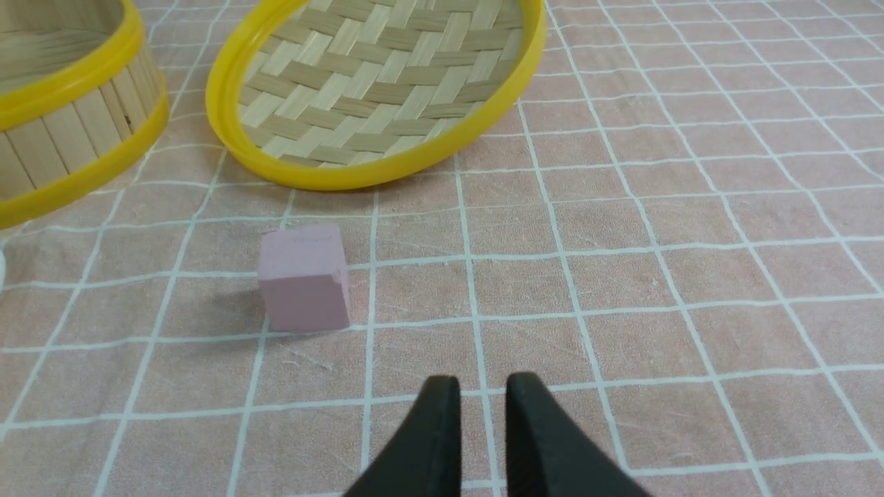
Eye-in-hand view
The vector from the small pink cube at pixel (302, 263) to the woven bamboo lid at pixel (373, 71) has a length of 8.1 inches.
For the small pink cube, the width is 1.4 inches.
Of the woven bamboo lid at pixel (373, 71) and the small pink cube, the one with the larger depth is the woven bamboo lid.
